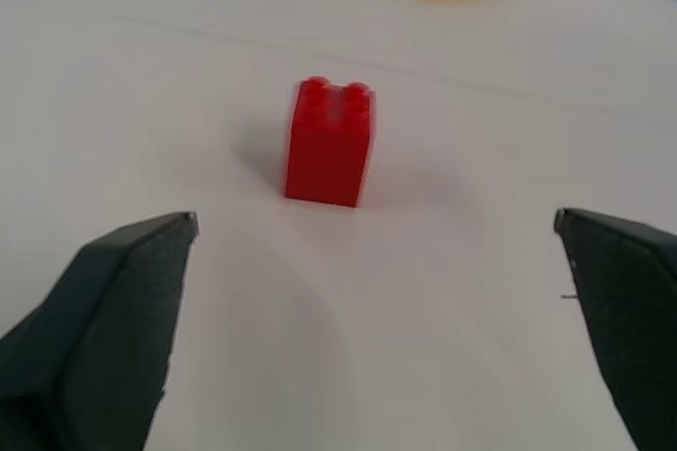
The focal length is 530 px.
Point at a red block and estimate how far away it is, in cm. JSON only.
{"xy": [332, 118], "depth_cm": 19.5}
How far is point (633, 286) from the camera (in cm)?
7.7
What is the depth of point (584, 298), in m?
0.09
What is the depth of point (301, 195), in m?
0.21
